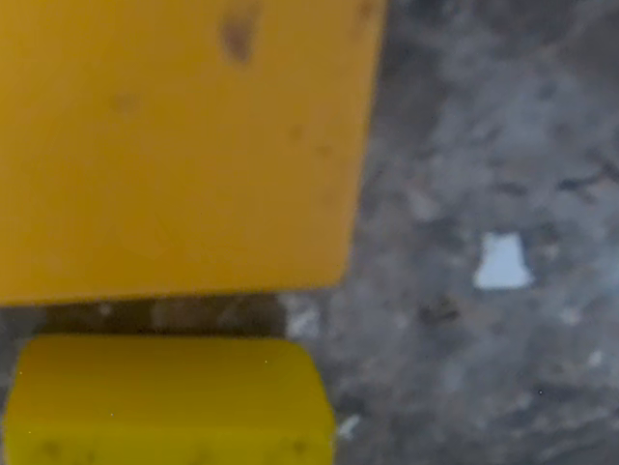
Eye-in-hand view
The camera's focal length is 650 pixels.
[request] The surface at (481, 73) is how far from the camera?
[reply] It's roughly 7 centimetres from the lens.
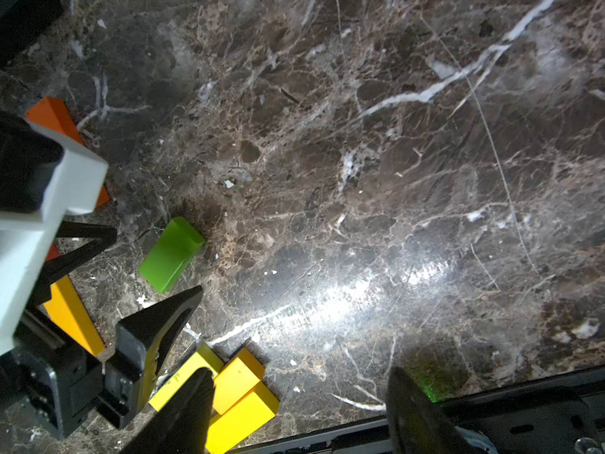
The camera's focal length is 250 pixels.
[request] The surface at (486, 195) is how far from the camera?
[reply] It's roughly 18 centimetres from the lens.
